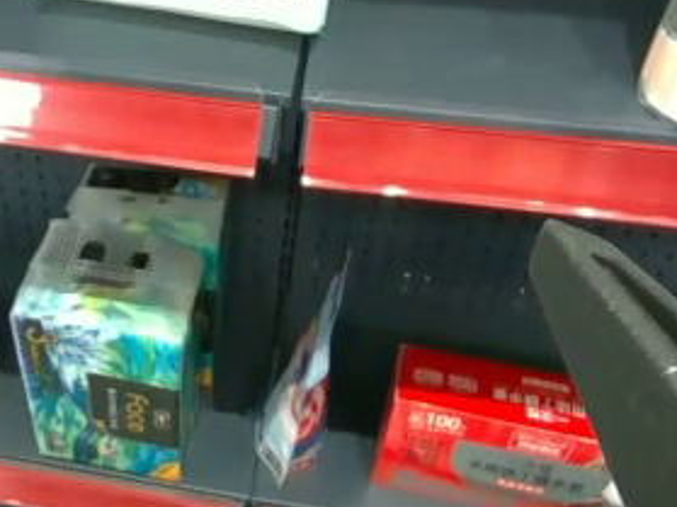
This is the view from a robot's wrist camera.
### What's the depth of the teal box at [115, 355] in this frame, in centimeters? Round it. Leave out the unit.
58

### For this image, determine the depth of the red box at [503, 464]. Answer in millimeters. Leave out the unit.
692

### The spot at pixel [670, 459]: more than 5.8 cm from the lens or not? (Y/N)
Y

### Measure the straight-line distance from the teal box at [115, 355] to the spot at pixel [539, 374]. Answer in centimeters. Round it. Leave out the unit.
35

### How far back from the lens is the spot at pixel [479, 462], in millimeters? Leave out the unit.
693

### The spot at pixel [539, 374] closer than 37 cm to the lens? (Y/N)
N

